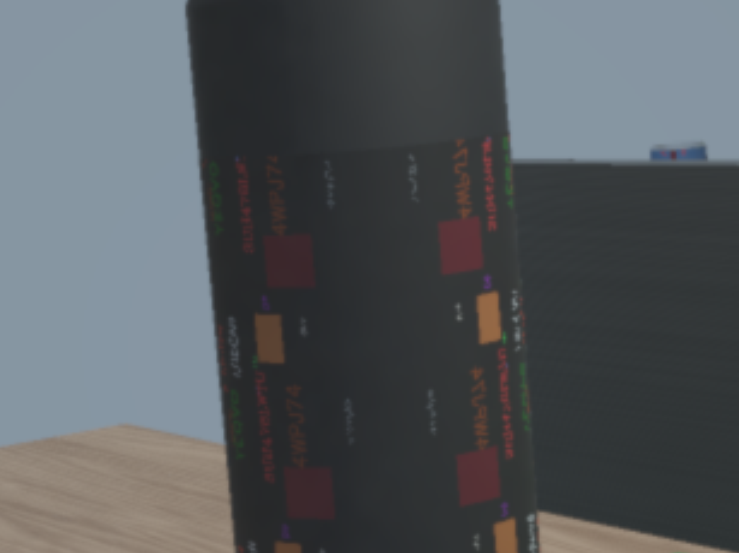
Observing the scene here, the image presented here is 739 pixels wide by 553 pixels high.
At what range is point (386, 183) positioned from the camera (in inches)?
20.82

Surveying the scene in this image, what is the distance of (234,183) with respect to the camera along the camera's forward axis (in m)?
0.541

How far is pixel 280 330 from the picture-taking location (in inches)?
21.18

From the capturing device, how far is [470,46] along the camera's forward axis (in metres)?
0.538

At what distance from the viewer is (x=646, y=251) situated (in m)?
1.094

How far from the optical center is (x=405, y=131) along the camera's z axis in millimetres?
529
